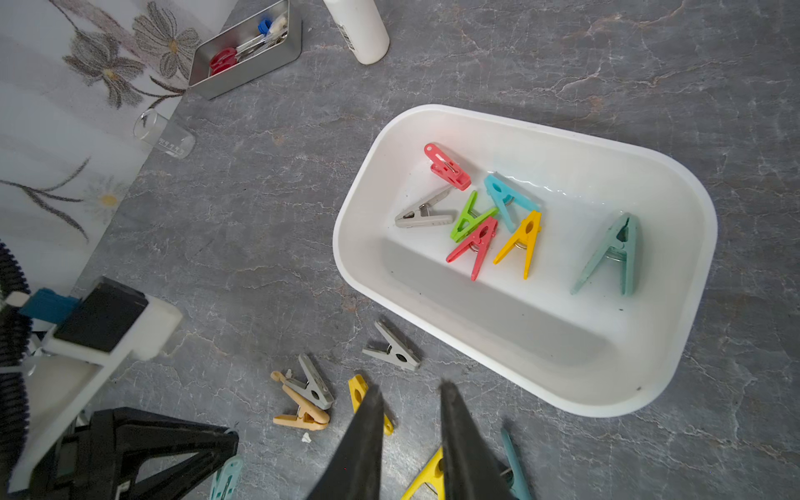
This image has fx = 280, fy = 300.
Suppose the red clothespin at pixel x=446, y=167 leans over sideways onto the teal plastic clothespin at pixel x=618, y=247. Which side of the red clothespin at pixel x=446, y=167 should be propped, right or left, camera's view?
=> right
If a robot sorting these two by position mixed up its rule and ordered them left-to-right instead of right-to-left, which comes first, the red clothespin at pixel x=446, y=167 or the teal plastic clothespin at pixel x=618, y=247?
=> the red clothespin
